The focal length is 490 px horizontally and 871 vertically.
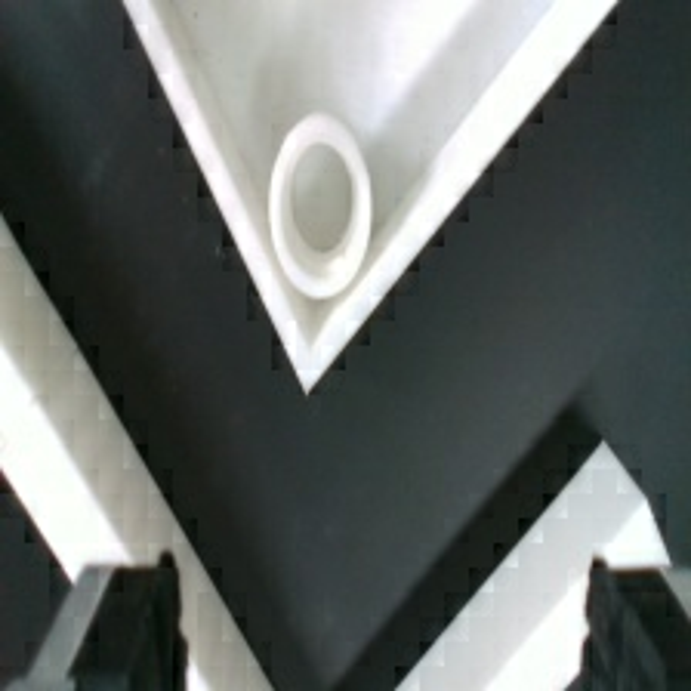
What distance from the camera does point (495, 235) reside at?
0.19m

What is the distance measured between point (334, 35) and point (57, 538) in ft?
0.45

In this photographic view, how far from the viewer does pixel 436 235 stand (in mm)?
185

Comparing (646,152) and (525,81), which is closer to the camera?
(525,81)

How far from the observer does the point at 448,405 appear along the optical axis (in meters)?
0.20

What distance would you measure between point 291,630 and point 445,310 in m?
0.10

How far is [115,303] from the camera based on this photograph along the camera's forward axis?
0.18 metres

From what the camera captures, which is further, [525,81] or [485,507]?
[485,507]

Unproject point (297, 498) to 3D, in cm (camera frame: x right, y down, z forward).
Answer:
(-2.2, 3.7, 20.0)

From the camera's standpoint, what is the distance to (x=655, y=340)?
0.645ft

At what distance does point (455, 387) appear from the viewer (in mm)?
195

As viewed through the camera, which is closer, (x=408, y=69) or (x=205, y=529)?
(x=408, y=69)

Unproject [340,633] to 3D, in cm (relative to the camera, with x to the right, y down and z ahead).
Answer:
(-0.4, 7.1, 21.1)

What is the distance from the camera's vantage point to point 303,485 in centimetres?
19.9

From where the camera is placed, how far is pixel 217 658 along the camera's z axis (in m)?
0.18

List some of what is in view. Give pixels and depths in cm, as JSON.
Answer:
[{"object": "round socket", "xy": [319, 202], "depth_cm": 17.9}, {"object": "board", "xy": [387, 124], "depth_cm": 17.6}]

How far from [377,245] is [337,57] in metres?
0.04

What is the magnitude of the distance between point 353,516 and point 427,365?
0.155 feet
